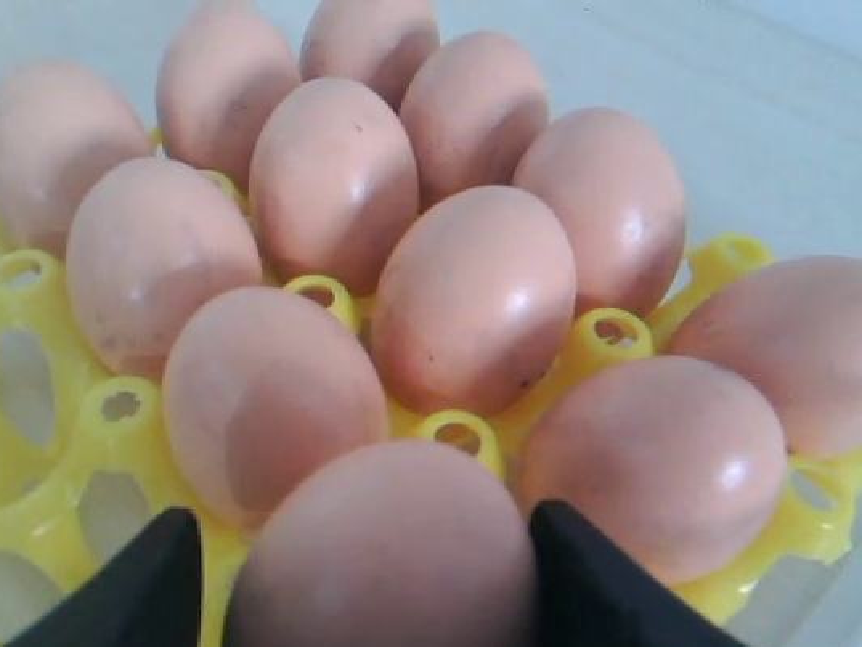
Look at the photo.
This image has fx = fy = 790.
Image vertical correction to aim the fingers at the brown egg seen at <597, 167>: up
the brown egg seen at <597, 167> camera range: 188 millimeters
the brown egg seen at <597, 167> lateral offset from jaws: right by 55 millimeters
